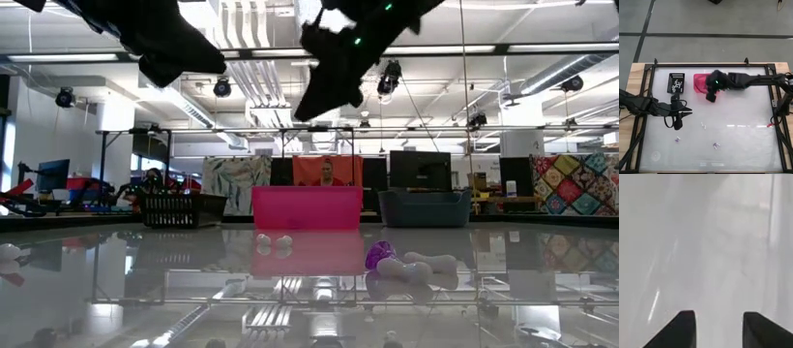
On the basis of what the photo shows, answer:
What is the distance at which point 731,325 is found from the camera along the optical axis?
1.061ft

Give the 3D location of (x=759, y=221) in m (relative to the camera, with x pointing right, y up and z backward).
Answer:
(0.058, 0.044, -0.420)

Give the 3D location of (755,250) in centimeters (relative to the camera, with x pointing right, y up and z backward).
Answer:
(5.1, 1.1, -39.0)

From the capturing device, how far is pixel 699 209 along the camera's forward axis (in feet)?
1.388

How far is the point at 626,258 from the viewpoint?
0.362 m

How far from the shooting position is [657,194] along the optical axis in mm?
434

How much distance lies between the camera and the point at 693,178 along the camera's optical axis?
1.518 ft

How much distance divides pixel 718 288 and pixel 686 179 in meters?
0.172

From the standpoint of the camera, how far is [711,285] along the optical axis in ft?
1.153

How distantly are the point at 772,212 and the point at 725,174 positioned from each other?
8.5 centimetres

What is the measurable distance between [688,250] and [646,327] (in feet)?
0.328

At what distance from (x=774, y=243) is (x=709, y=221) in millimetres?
73

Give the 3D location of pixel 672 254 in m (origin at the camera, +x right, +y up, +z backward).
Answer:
(-0.034, 0.007, -0.372)

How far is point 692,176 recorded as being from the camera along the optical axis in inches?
18.28

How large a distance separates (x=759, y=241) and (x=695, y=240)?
67 millimetres

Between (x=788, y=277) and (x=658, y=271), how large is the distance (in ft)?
0.416

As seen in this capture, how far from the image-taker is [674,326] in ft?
0.309

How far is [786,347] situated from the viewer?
0.267 feet
